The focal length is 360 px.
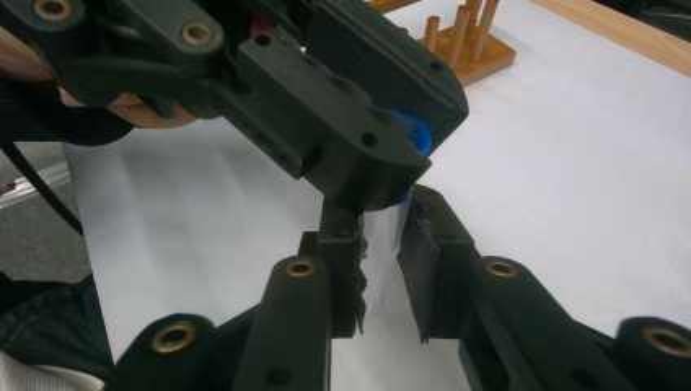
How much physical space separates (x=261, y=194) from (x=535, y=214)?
0.640ft

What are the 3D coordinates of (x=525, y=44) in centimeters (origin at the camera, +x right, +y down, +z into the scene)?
(18.5, -15.4, 36.1)

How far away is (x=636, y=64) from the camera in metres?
0.336

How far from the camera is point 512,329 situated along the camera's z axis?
0.055 meters

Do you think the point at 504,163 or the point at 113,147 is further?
the point at 113,147

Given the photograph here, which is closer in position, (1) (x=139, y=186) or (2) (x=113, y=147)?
(1) (x=139, y=186)

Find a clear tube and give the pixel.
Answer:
(383, 245)

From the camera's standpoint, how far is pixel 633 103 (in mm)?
305

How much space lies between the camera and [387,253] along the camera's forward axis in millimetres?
92

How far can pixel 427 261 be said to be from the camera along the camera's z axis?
7.9 centimetres

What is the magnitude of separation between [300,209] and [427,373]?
5.19 inches

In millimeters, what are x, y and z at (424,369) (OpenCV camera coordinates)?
(43, 94, 191)

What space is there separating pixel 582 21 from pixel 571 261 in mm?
341

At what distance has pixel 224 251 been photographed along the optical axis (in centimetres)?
23.7

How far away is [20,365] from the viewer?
0.238 m

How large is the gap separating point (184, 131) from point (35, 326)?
18.5 centimetres

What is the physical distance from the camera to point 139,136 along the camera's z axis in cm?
30.4

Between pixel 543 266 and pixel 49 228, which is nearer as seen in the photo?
pixel 543 266
